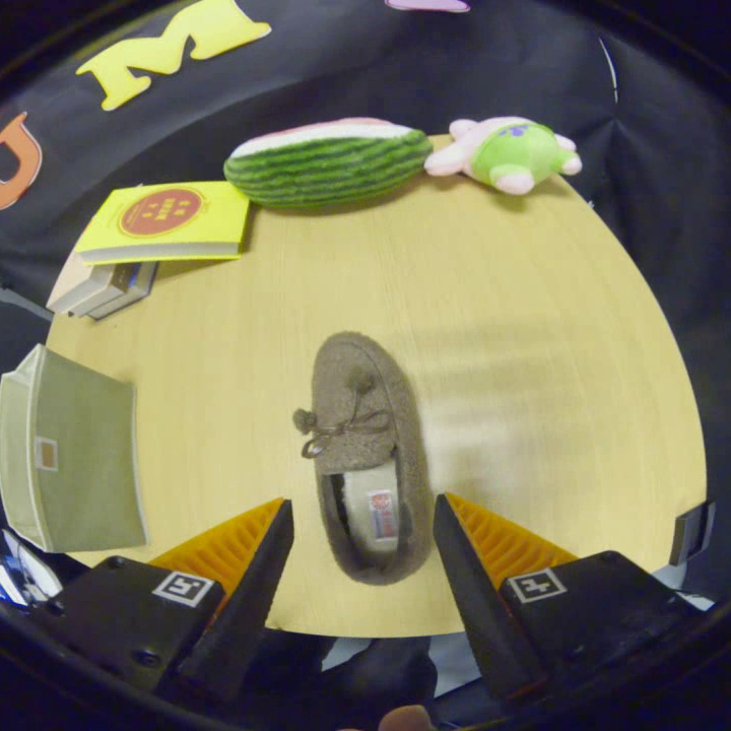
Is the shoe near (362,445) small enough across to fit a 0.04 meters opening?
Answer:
No.
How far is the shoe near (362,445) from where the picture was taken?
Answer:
0.224 meters.
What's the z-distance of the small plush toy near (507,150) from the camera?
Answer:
0.267 meters.
